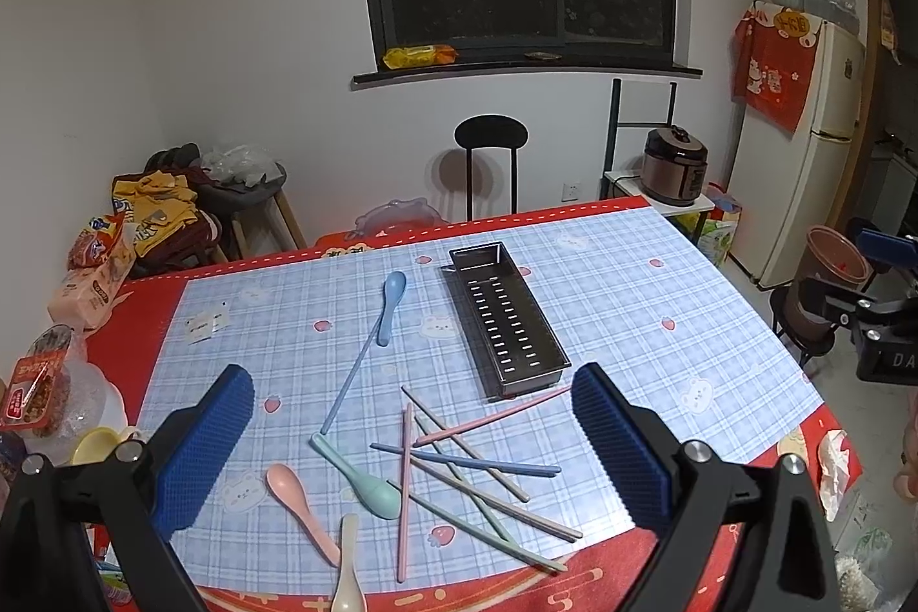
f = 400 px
Q1. To find the yellow cup at column 96, row 443 in the image after spotting the green spoon at column 372, row 489, should I look right or left?
A1. left

Q2. In a vertically flipped version of this photo, is the yellow cup at column 96, row 443 on the left or right?
A2. left

